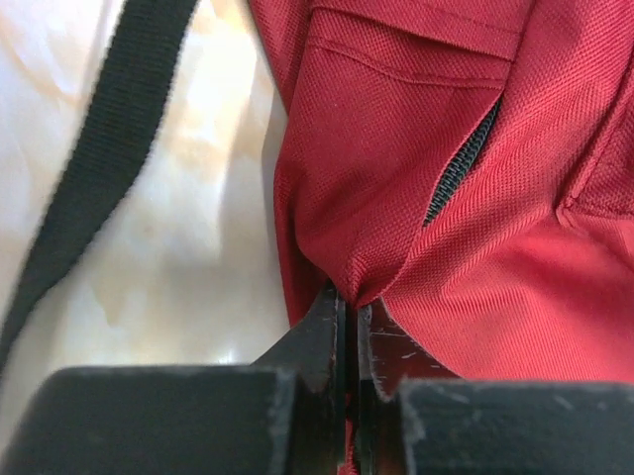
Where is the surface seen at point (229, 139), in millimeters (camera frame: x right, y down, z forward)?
(-27, -31, 138)

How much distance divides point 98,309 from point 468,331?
4.83 inches

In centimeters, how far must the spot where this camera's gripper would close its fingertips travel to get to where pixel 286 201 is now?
3.9

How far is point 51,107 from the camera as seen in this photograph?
4.45 inches

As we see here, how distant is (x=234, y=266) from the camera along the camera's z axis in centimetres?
14.4

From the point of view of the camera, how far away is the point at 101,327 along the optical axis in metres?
0.125

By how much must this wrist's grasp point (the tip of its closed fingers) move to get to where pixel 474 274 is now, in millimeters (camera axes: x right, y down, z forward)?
(45, -6, 3)

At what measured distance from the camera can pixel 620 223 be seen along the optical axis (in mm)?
160

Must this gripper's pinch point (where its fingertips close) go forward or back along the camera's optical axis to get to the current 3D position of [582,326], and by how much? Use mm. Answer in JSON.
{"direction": "forward", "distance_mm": 29}

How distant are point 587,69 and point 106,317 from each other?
0.158 metres

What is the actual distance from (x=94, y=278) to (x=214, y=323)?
0.038m

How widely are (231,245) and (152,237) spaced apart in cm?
2.4

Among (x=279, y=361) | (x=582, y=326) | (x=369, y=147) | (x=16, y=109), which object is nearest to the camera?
(x=279, y=361)

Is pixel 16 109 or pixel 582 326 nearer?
pixel 16 109

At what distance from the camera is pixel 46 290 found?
0.383 feet

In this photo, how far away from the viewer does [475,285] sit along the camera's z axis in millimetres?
152

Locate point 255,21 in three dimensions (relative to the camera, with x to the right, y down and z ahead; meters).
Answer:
(-0.019, -0.069, 0.138)

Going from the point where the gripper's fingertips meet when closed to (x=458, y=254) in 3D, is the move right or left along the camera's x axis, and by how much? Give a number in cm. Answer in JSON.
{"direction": "right", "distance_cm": 3.6}

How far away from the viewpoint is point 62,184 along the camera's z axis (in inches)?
4.56

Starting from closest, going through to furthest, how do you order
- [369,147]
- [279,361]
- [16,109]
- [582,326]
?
[279,361], [16,109], [369,147], [582,326]

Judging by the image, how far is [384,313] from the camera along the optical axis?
0.108 meters

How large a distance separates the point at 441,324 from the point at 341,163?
6.9cm

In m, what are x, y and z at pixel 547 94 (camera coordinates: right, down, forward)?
(0.069, -0.043, 0.122)

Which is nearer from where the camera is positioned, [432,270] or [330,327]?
[330,327]

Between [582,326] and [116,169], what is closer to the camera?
[116,169]

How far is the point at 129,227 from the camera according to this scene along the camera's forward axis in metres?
0.126

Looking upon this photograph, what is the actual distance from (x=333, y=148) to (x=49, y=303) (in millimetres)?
89
